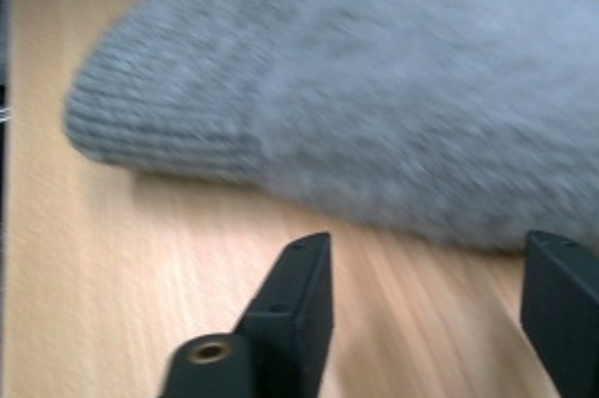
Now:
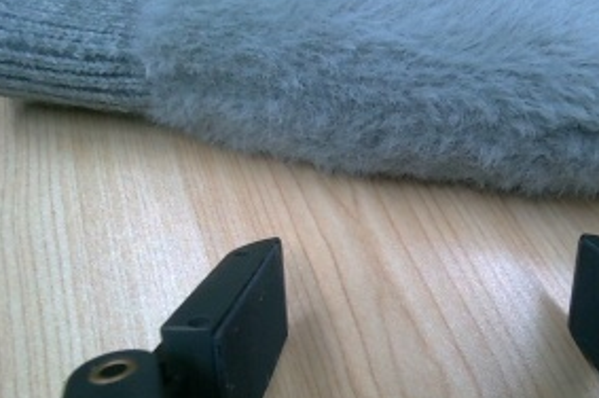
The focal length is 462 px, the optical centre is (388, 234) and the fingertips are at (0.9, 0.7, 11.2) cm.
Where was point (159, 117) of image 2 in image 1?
[273, 191]
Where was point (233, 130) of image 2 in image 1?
[347, 205]
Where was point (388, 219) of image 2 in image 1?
[501, 292]
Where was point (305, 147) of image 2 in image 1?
[420, 223]
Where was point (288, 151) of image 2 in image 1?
[401, 225]
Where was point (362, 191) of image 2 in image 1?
[475, 265]
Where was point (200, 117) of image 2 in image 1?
[315, 194]
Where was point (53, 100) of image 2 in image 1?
[172, 173]
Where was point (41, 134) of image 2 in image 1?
[156, 200]
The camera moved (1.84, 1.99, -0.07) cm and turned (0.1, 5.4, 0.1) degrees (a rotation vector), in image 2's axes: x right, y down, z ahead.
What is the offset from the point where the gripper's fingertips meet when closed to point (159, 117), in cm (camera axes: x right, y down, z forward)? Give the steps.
Same point in image 1: (273, 191)
Lens distortion: small
With the camera's turn undone = (273, 191) rotated by (-0.1, -5.4, -0.1) degrees = (225, 191)
Shift in y = 191 - 117 = 74 px
Pixels from centre = 191 - 234 = -43 px
Depth = (focal length * move down - pixels from centre * move ahead) / shift = (462 * 1.99 - (-43) * (-0.07)) / 74 = (919.38 - 3.01) / 74 = 916.37 / 74 = 12.4 cm
Right of the camera = (x - centre x) * depth / focal length = (159 - 388) * 12.4 / 462 = -6.1 cm
Down from the camera = (y - centre y) * depth / focal length = (117 - 234) * 12.4 / 462 = -3.1 cm
Offset = (right, down, depth) - fingertips = (-6.1, -3.1, 12.4) - (0.9, 0.7, 11.2) = (-7.0, -3.8, 1.2) cm
Between the fingers? no
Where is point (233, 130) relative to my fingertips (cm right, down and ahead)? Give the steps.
Same point in image 1: (347, 205)
Lens distortion: small
With the camera's turn undone = (347, 205) rotated by (-0.1, -5.4, -0.1) degrees = (303, 206)
Shift in y = 206 - 130 = 76 px
Pixels from centre = 206 - 234 = -28 px
Depth = (focal length * move down - pixels from centre * move ahead) / shift = (462 * 1.99 - (-28) * (-0.07)) / 76 = (919.38 - 1.96) / 76 = 917.42 / 76 = 12.1 cm
Right of the camera = (x - centre x) * depth / focal length = (233 - 388) * 12.1 / 462 = -4.1 cm
Down from the camera = (y - centre y) * depth / focal length = (130 - 234) * 12.1 / 462 = -2.7 cm
Offset = (right, down, depth) - fingertips = (-4.1, -2.7, 12.1) - (0.9, 0.7, 11.2) = (-5.0, -3.4, 0.9) cm
Between the fingers? no
